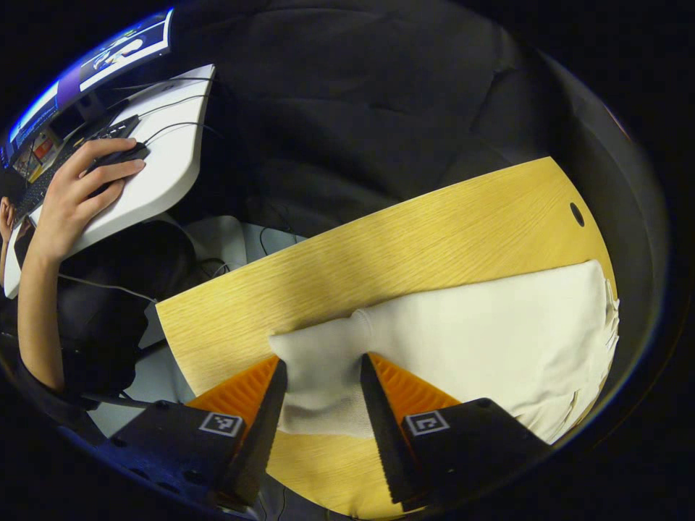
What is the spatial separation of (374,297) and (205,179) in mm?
968

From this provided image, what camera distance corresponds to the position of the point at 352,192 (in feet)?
2.773

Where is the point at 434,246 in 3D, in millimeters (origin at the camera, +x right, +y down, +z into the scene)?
(64, -12, 162)

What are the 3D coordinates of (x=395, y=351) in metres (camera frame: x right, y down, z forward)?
(0.032, 0.066, 0.137)

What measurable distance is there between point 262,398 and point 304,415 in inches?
2.26

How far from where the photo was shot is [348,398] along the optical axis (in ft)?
0.411

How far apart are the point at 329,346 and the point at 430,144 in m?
0.726

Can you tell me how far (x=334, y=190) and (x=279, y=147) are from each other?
27.9 cm

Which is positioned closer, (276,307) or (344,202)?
(276,307)

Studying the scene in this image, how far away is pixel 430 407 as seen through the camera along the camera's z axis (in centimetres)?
7.6

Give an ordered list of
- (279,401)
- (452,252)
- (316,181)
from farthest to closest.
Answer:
(316,181), (452,252), (279,401)

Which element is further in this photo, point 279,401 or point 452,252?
point 452,252

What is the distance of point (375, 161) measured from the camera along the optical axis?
70.6cm

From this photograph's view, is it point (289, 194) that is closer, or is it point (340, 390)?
point (340, 390)

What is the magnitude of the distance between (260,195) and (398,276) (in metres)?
0.892

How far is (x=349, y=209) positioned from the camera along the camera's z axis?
93.0cm

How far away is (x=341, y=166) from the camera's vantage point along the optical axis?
739mm

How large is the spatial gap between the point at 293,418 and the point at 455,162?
831 mm

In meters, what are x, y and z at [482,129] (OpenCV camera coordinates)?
(0.407, -0.433, 0.488)

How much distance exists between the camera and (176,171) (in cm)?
16.3

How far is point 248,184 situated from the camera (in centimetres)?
82.9

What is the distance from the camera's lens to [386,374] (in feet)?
0.364

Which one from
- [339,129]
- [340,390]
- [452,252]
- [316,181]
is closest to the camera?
[340,390]
